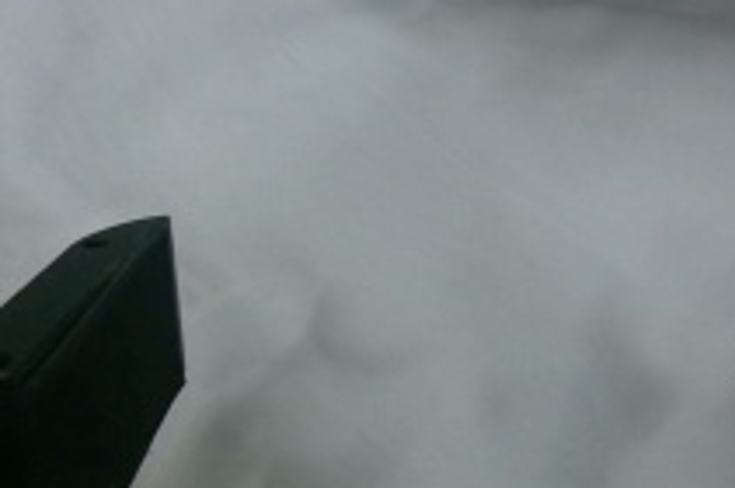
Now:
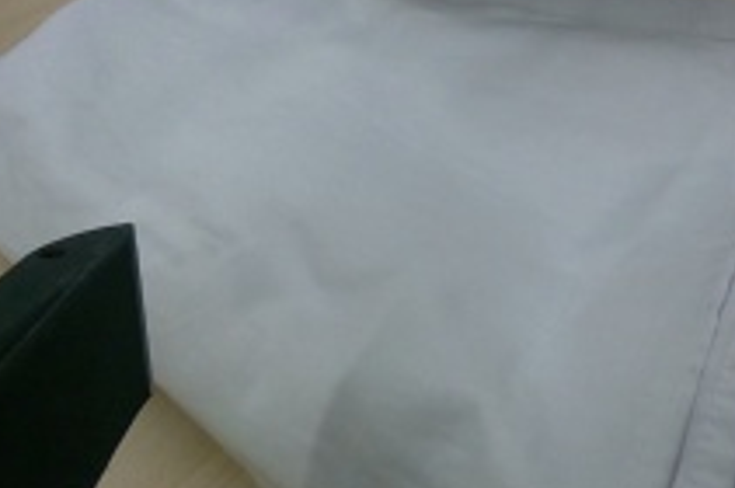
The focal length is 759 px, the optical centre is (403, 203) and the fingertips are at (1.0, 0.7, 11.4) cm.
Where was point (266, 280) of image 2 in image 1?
[256, 344]
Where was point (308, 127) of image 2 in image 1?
[323, 128]
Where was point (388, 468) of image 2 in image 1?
out of view
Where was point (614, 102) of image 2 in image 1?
[710, 123]
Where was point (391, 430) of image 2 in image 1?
out of view
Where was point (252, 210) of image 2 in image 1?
[248, 242]
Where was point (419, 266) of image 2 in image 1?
[449, 338]
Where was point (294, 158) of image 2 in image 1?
[302, 170]
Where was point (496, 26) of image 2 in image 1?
[563, 9]
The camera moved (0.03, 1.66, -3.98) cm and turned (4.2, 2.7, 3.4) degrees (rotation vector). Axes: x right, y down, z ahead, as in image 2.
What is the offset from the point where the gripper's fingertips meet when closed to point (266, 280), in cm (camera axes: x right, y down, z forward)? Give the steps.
Match in image 1: (256, 344)
Lens distortion: small
Corrected for the turn = (256, 344) rotated by (-4.2, -2.7, -3.4) degrees = (226, 414)
Disparity in y = 414 − 280 = 134 px
Pixels from centre = 414 − 203 = 211 px
Depth = (focal length × move down − pixels from centre × move ahead) / disparity = (759 × 1.66 − 211 × (-3.98)) / 134 = (1259.94 − (-839.78)) / 134 = 2099.72 / 134 = 15.7 cm
Right of the camera = (x − centre x) × depth / focal length = (266 − 403) × 15.7 / 759 = -2.8 cm
Down from the camera = (y − centre y) × depth / focal length = (280 − 203) × 15.7 / 759 = 1.6 cm
Offset = (right, down, depth) − fingertips = (-2.8, 1.6, 15.7) − (1.0, 0.7, 11.4) = (-3.8, 0.9, 4.3) cm
Between the fingers? no
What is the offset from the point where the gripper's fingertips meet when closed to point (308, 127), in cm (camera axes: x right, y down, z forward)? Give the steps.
Match in image 1: (323, 128)
Lens distortion: small
Corrected for the turn = (323, 128) rotated by (-4.2, -2.7, -3.4) degrees = (284, 190)
Disparity in y = 190 − 127 = 63 px
Pixels from centre = 190 − 203 = -13 px
Depth = (focal length × move down − pixels from centre × move ahead) / disparity = (759 × 1.66 − (-13) × (-3.98)) / 63 = (1259.94 − 51.74) / 63 = 1208.2 / 63 = 19.2 cm
Right of the camera = (x − centre x) × depth / focal length = (308 − 403) × 19.2 / 759 = -2.4 cm
Down from the camera = (y − centre y) × depth / focal length = (127 − 203) × 19.2 / 759 = -1.9 cm
Offset = (right, down, depth) − fingertips = (-2.4, -1.9, 19.2) − (1.0, 0.7, 11.4) = (-3.4, -2.6, 7.8) cm
Between the fingers? no
